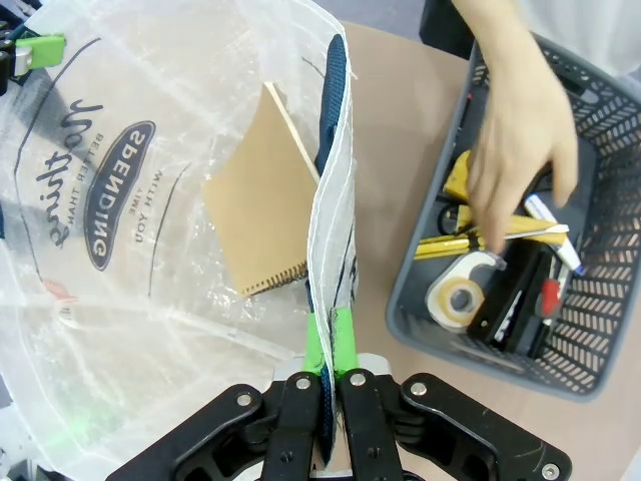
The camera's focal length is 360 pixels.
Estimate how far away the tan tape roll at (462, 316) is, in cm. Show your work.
Actual size ≈ 4.8 cm
Opposite edges: (447, 317), (469, 280)
Apparent size = √((469 − 447)² + (317 − 280)²) = 43 px
Distance from the camera = focal length × actual size ÷ apparent size = 360 × 4.8 ÷ 43 = 40.2 cm
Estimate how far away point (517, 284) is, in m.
0.343
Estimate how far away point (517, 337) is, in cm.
35.2
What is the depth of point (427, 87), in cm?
41.1
